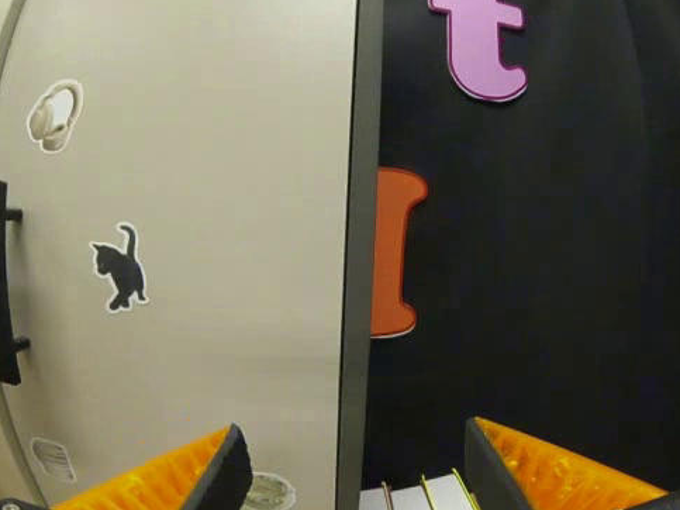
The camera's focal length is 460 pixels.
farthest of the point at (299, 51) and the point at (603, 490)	point at (299, 51)
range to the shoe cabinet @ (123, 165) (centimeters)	24.4
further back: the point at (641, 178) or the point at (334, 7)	point at (641, 178)
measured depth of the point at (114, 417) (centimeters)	26.1
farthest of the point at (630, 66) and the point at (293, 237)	point at (630, 66)
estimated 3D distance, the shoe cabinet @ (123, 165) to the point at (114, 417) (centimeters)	19.1
